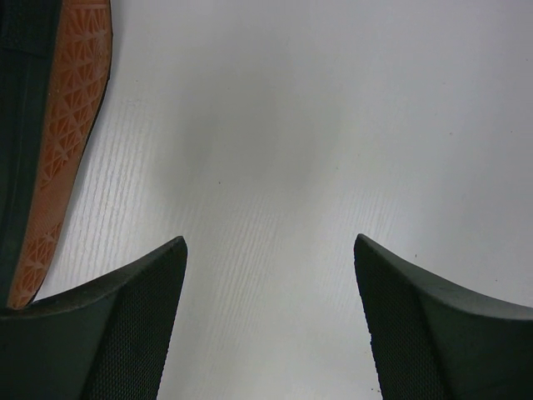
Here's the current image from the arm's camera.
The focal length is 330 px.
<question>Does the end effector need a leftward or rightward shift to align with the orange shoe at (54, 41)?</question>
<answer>left</answer>
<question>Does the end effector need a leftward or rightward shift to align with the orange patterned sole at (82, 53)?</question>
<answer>left</answer>
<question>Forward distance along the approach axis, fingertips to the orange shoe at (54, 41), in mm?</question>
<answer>roughly 82 millimetres</answer>
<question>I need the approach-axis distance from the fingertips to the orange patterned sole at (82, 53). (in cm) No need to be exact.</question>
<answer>roughly 10 centimetres</answer>
